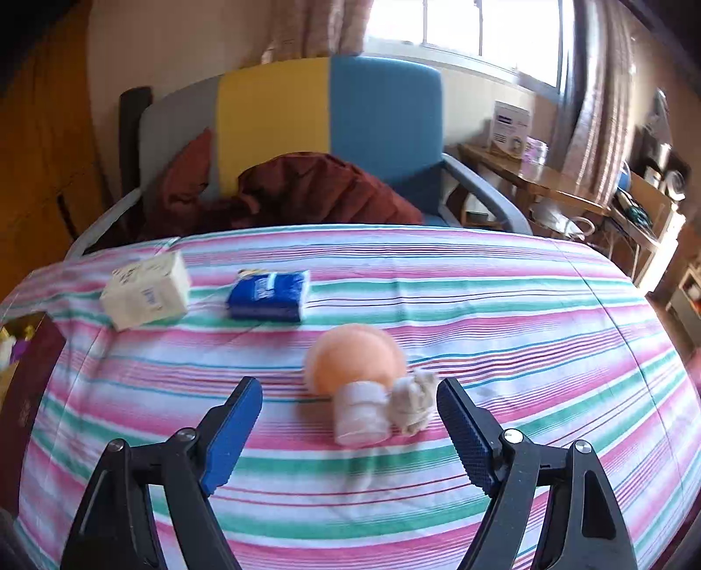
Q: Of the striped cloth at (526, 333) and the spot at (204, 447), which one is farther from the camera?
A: The more distant is the striped cloth at (526, 333).
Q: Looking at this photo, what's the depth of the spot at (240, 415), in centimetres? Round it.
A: The spot at (240, 415) sits about 9 centimetres away.
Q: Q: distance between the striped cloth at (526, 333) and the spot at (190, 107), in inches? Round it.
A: Looks like 43 inches.
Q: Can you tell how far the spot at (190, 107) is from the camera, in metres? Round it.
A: Around 0.62 metres.
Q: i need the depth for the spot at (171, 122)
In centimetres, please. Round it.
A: That's 63 centimetres.
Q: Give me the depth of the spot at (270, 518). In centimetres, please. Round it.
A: Somewhere near 12 centimetres.
